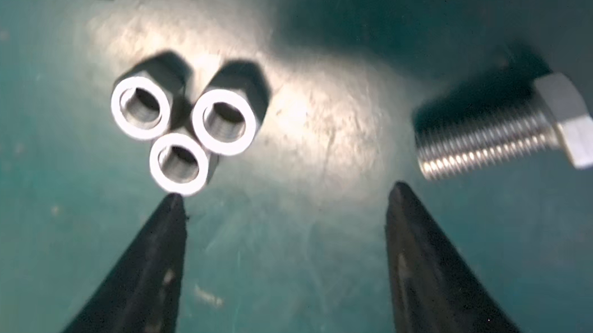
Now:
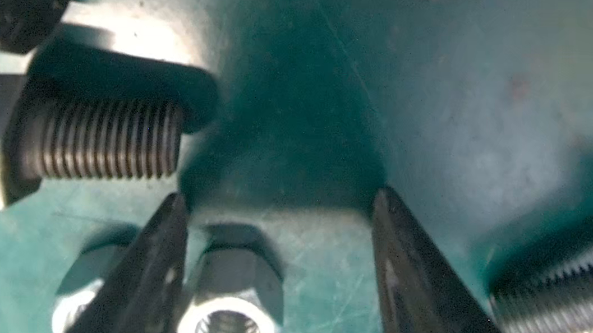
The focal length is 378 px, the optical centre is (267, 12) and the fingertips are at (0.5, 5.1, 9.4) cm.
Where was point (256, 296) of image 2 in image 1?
[246, 95]
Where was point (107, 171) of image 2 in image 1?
out of view
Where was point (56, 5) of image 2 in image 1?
out of view
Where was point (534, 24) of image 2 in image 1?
out of view
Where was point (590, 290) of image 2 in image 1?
[484, 121]
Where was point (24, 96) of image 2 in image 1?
out of view
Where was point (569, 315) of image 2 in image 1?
[466, 139]
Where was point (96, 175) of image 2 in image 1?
out of view
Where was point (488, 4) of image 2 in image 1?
out of view
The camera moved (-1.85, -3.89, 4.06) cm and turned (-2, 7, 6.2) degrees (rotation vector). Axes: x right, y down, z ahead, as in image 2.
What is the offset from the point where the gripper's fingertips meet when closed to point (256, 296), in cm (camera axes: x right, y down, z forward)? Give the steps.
Same point in image 1: (246, 95)
Lens distortion: small
With the camera's turn undone = (246, 95) rotated by (2, -7, -6.2) degrees = (208, 87)
Parallax in y = 87 - 296 = -209 px
Pixels from centre = 87 - 12 = 75 px
Depth = (focal length * move down - pixels from centre * move ahead) / parallax = (378 * (-3.89) - 75 * 4.06) / (-209) = (-1470.42 - 304.5) / (-209) = -1774.92 / (-209) = 8.5 cm
Right of the camera ~ -0.2 cm
Down from the camera ~ 5.9 cm
Offset = (right, down, depth) - fingertips = (-0.2, 5.9, 8.5) - (0.5, 5.1, 9.4) = (-0.7, 0.8, -0.9) cm
Between the fingers? yes
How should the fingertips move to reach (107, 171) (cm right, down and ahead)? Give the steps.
Same point in image 1: out of view, so can't triangulate
Depth ~ 7.8 cm
Right of the camera ~ -3.3 cm
Down from the camera ~ 3.1 cm
Offset = (right, down, depth) - fingertips = (-3.3, 3.1, 7.8) - (0.5, 5.1, 9.4) = (-3.8, -2.0, -1.6) cm
Between the fingers? no
